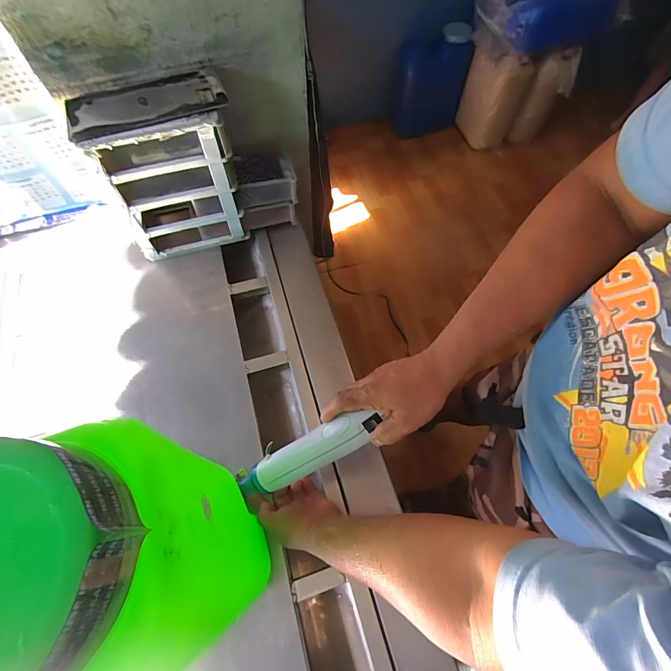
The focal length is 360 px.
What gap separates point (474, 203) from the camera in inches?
70.19

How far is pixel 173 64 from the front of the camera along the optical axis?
24.40 inches

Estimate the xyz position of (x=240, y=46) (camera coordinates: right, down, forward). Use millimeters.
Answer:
(-167, -509, 629)

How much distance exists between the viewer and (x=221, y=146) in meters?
0.604

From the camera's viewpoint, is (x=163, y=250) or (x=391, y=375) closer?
(x=391, y=375)

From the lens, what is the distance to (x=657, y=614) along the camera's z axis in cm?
15.9

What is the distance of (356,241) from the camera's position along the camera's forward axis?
1.624 meters

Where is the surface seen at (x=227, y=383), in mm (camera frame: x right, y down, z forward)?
(-199, 88, 655)

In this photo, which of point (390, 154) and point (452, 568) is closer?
point (452, 568)

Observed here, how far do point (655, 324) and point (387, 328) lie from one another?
1202 millimetres

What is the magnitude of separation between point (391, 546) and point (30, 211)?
100.7cm

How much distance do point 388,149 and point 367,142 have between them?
116mm

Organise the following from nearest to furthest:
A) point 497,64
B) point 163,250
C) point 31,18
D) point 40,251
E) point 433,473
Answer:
1. point 31,18
2. point 163,250
3. point 40,251
4. point 433,473
5. point 497,64

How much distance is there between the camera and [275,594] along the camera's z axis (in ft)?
1.646

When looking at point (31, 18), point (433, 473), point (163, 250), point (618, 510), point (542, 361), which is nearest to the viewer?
point (618, 510)

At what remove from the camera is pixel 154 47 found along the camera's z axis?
59.4cm

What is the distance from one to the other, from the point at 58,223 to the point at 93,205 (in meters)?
0.093

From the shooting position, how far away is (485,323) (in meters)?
0.342

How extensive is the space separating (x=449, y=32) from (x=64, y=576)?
2.372 metres

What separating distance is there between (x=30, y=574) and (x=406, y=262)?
157.4 centimetres

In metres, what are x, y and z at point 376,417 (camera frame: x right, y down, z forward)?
(0.046, 0.092, 0.399)

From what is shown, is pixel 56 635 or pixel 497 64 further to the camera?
pixel 497 64

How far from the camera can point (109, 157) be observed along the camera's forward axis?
1.875 ft
